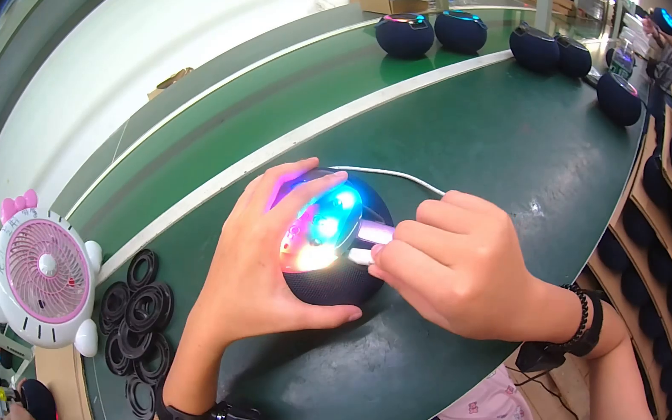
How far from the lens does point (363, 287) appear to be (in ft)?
0.616

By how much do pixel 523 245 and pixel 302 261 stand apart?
247 millimetres

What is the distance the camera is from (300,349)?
23.4 centimetres

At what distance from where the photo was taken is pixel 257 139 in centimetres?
51.2

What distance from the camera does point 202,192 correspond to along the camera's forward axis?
392 millimetres

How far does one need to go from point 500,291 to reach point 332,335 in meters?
0.174

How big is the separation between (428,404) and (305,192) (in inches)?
8.57

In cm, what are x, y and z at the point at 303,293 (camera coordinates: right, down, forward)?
(-2.3, 5.8, 17.5)

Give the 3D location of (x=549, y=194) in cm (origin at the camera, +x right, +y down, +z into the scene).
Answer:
(28.6, -2.5, 26.6)

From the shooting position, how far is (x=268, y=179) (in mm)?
196

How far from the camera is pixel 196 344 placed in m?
0.146

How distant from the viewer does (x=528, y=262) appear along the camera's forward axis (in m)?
0.231

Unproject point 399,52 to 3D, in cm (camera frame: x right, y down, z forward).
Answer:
(15.2, -38.5, 54.3)

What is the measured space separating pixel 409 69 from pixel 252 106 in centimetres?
38.4

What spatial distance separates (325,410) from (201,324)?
5.65 inches

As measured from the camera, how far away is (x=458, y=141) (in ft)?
1.122

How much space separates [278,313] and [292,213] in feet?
0.223

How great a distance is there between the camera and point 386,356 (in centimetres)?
21.6
